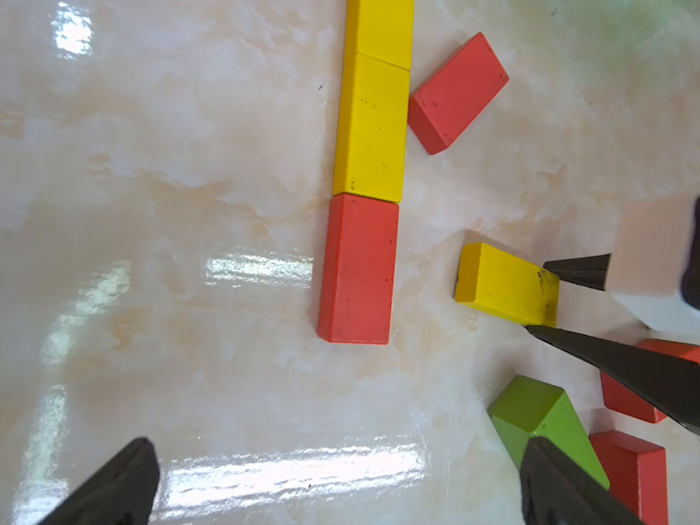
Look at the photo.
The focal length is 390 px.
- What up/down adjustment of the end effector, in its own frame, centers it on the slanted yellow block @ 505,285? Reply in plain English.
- Move 1 inch down.
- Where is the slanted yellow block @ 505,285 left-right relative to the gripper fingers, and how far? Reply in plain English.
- Roughly 3 inches to the right.
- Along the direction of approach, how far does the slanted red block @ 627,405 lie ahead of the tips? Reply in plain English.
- The slanted red block @ 627,405 is 4 inches ahead.
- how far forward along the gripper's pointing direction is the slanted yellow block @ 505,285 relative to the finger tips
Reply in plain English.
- Approximately 4 inches.
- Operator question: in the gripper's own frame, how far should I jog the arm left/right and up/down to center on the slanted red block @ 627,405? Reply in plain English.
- Move 7 inches to the right and 4 inches down.
